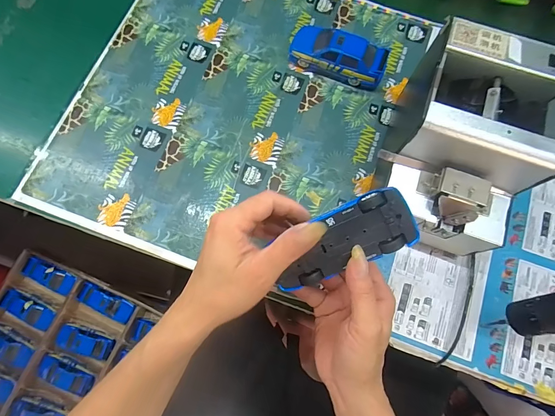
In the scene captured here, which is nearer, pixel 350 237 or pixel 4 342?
pixel 350 237

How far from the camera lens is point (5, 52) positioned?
0.446 m

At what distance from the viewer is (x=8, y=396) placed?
68.4 cm

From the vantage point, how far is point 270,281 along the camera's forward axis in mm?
253

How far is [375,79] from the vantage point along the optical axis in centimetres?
42.6

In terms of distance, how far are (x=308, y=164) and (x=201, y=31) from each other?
0.841 feet

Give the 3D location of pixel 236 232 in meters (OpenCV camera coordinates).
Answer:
(-0.033, 0.020, 0.260)

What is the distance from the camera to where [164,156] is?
0.417 m

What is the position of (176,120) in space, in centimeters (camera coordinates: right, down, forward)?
(-13.5, -11.6, 43.0)

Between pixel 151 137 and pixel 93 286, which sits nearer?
pixel 151 137

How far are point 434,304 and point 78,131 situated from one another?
0.493 meters

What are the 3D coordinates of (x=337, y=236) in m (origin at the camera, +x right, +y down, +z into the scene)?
(0.051, 0.024, 0.274)

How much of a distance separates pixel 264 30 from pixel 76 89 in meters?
0.274

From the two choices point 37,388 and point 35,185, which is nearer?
point 35,185

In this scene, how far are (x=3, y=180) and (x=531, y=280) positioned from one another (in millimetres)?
655

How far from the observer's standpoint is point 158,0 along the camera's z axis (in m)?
0.480

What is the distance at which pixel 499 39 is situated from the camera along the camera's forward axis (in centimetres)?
29.5

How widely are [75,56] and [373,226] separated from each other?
459mm

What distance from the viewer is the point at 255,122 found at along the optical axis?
0.432 meters

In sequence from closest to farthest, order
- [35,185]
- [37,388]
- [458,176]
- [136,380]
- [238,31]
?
[136,380] < [458,176] < [35,185] < [238,31] < [37,388]

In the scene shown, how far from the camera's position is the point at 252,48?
1.522ft

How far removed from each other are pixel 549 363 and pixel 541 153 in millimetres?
246

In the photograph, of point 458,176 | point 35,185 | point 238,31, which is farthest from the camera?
point 238,31
